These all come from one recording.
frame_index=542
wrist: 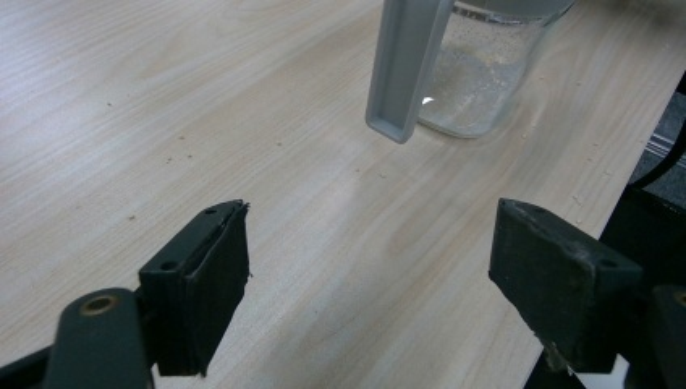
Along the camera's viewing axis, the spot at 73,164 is 170 millimeters out.
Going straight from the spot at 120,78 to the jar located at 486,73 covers 202 millimeters.
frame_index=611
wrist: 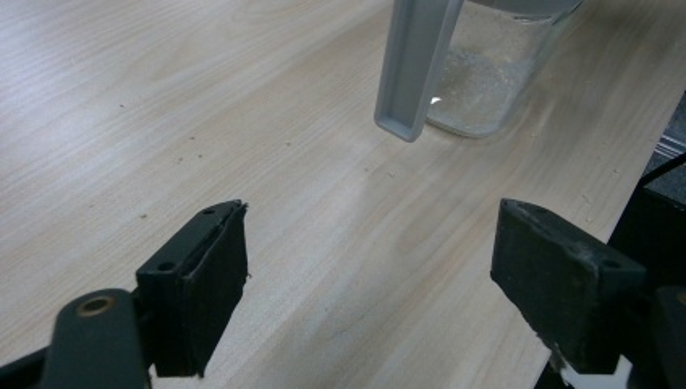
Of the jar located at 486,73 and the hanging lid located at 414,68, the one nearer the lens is the hanging lid.
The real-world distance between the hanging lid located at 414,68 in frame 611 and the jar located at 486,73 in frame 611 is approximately 48 millimeters.
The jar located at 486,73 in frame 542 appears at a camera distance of 158 millimeters.
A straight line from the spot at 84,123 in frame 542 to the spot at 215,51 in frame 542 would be 87 millimeters long.
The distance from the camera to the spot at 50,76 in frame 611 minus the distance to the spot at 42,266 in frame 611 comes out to 66 millimeters.
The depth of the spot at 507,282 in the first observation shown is 91 millimeters.
